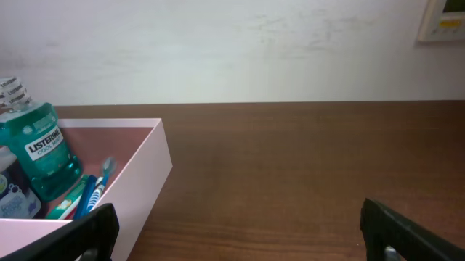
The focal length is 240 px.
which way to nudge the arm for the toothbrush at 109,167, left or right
Left
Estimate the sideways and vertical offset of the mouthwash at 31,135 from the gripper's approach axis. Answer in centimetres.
26.2cm left; 6.2cm down
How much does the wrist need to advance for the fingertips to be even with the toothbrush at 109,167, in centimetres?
Approximately 25.8cm
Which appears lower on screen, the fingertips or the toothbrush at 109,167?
The fingertips
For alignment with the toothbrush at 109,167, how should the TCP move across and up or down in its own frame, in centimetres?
20.5cm left; 14.9cm down
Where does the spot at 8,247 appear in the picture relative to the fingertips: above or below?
Below
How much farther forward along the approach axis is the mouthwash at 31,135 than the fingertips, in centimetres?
Approximately 20.1cm
